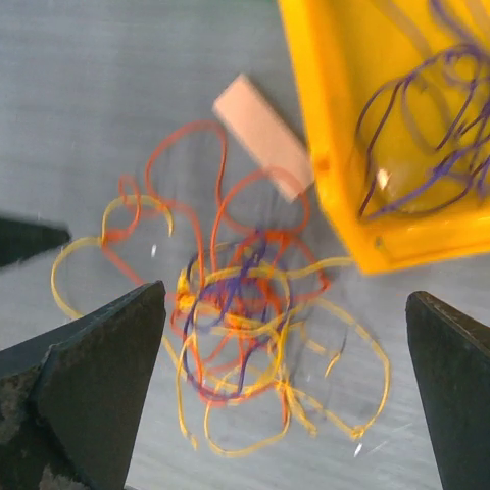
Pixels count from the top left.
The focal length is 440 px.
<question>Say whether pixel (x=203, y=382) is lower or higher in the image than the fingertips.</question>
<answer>lower</answer>
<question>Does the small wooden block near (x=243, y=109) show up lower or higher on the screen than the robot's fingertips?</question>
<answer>higher</answer>
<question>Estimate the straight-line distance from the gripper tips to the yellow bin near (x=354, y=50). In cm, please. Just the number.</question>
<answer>16</answer>
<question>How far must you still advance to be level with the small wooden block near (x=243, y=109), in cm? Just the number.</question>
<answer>14</answer>
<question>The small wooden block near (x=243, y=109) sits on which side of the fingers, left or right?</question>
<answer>left</answer>
